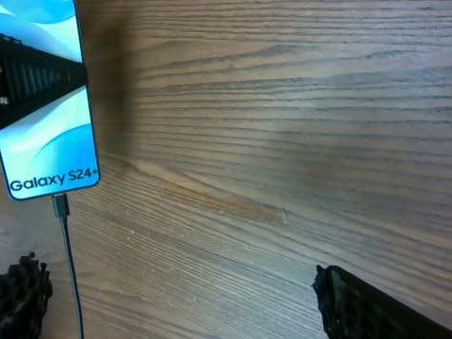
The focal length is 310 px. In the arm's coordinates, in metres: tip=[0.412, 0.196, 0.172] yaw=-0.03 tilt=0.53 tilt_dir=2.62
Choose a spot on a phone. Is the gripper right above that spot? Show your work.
Phone: pixel (45, 145)
Where the gripper would land: (289, 174)
Error right in the picture ≈ -0.181 m
Error up in the picture ≈ 0.022 m
Picture right, in the arm's axes = (cos(yaw), sin(yaw)) = (cos(-0.03), sin(-0.03)) = (1.000, -0.030)
Picture up, in the arm's axes = (-sin(yaw), cos(yaw)) = (0.030, 1.000)
Move = error right × picture right + error up × picture up = -0.181 × (1.000, -0.030) + 0.022 × (0.030, 1.000) = (-0.180, 0.027) m
New position = tip + move = (0.412, 0.196) + (-0.180, 0.027) = (0.232, 0.223) m
Length of the move = √((-0.180)² + 0.027²) = 0.182 m
Lined up (within 0.02 m)? 0.182 ≥ 0.02, so no
